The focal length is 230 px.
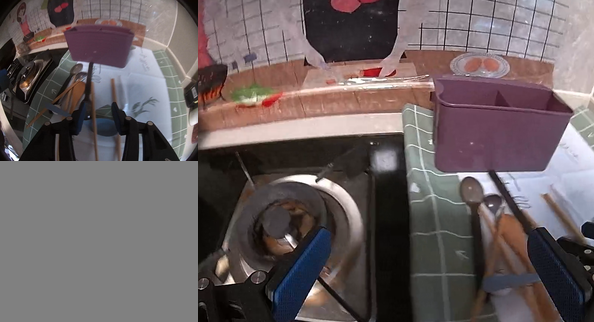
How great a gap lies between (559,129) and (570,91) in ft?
0.838

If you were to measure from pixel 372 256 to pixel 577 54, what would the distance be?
531 millimetres

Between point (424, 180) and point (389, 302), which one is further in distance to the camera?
point (424, 180)

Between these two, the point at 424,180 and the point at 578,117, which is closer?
the point at 424,180

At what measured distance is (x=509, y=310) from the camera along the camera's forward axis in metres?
0.168

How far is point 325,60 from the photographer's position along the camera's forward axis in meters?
0.374

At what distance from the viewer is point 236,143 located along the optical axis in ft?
1.292

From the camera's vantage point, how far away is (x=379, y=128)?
39.6cm

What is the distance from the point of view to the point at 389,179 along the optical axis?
0.305 m

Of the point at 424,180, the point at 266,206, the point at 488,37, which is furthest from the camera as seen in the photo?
the point at 488,37

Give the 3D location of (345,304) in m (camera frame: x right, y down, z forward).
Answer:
(-0.051, 0.130, 0.181)

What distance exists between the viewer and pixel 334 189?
288mm

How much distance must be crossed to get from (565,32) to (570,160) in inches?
10.17

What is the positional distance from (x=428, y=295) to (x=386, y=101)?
0.334 meters

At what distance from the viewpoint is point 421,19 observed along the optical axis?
12.88 inches

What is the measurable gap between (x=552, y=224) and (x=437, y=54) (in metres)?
0.324

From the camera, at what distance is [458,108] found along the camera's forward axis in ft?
0.804

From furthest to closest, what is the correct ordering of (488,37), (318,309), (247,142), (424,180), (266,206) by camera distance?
(247,142), (488,37), (424,180), (266,206), (318,309)

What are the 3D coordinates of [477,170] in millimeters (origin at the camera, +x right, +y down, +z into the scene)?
(113, 14, 309)

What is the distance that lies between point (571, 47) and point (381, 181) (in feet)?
1.501

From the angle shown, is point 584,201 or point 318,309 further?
point 584,201

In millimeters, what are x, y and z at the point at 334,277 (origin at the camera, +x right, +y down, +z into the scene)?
(-64, 115, 205)

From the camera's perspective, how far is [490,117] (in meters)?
0.249
